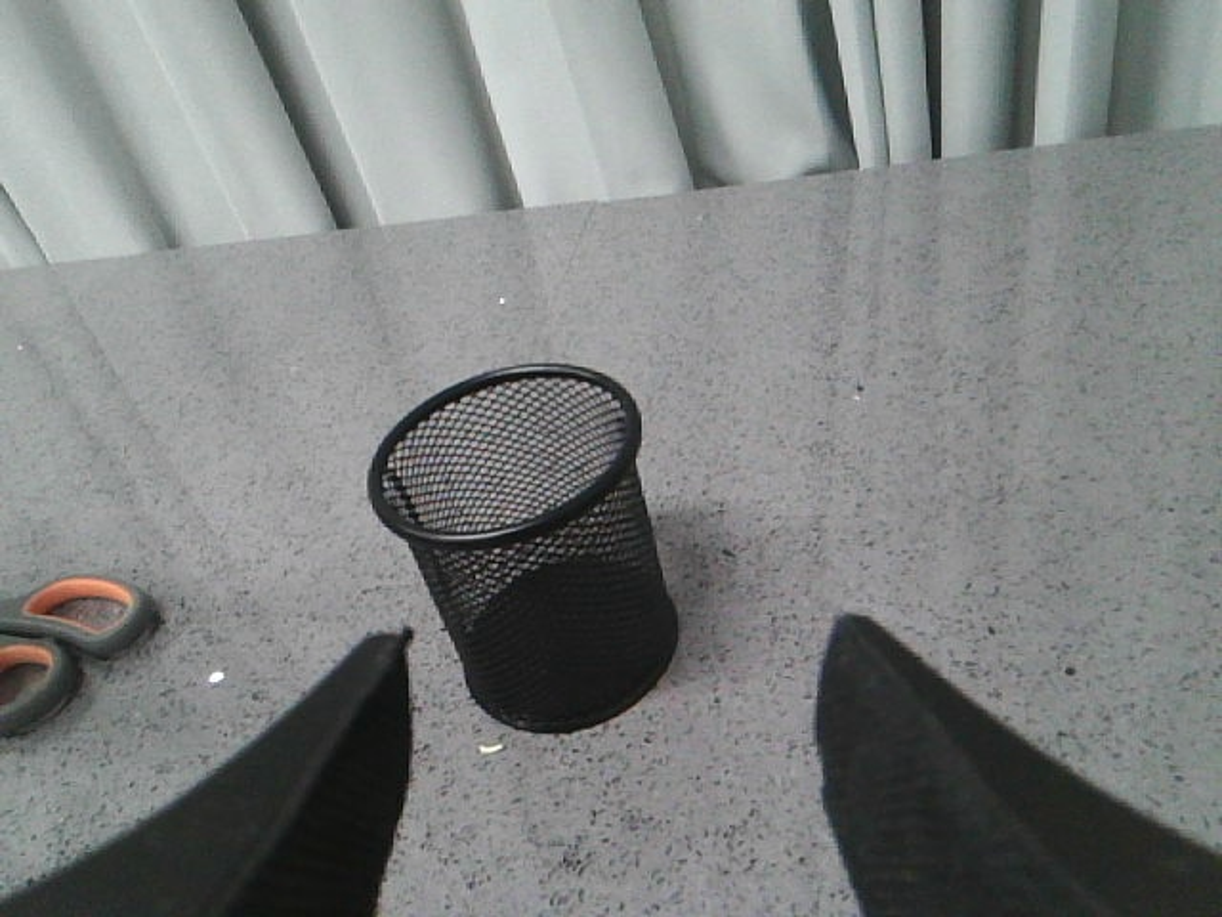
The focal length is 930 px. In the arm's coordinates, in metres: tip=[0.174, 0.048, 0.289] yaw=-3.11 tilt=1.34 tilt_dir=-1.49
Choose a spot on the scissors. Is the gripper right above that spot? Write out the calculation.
Scissors: at (96, 616)
Spot straight below the gripper: below the picture
Offset right in the picture ≈ -0.264 m
Offset up in the picture ≈ 0.223 m
Picture right, in the arm's axes = (cos(yaw), sin(yaw)) = (cos(-3.11), sin(-3.11)) = (-1.000, -0.032)
Picture up, in the arm's axes = (-sin(yaw), cos(yaw)) = (0.032, -1.000)
Move = offset right · picture right + offset up · picture up = -0.264 · (-1.000, -0.032) + 0.223 · (0.032, -1.000) = (0.271, -0.215) m
Goal = tip + move = (0.174, 0.048) + (0.271, -0.215) = (0.445, -0.167) m
Length of the move = √(0.271² + (-0.215)²) = 0.346 m
Lined up (within 0.02 m)? 0.346 ≥ 0.02, so no
